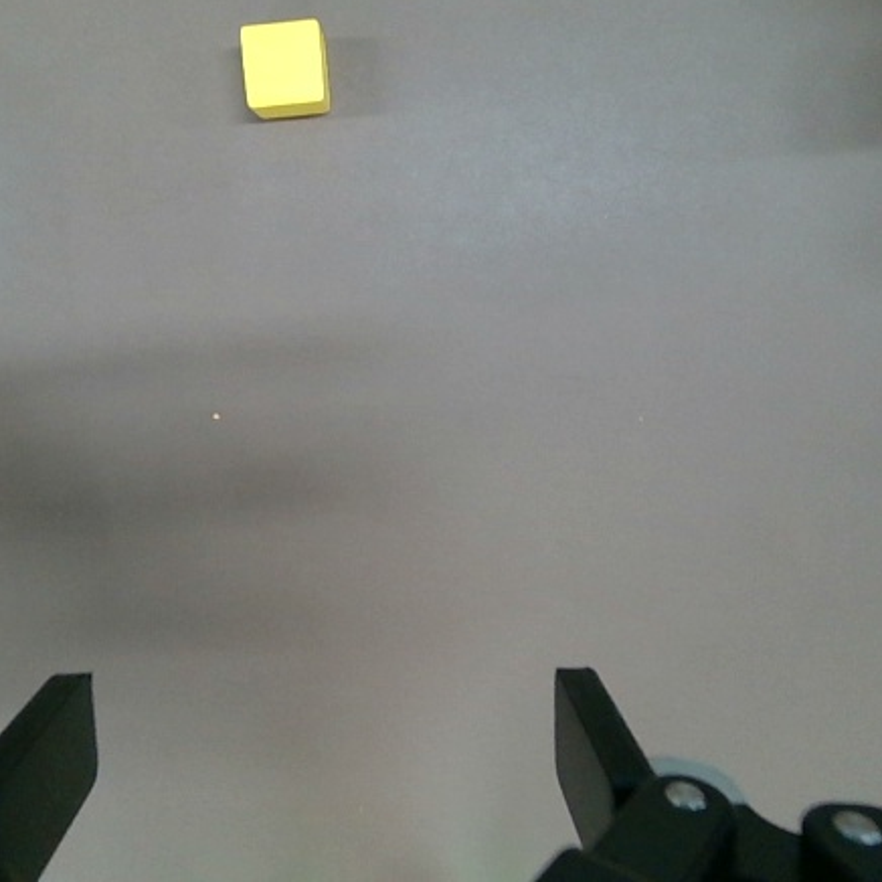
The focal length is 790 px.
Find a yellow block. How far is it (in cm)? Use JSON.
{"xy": [286, 65], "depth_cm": 48.7}
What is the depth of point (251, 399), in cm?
58.0
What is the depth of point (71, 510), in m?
0.602
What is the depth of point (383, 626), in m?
0.609
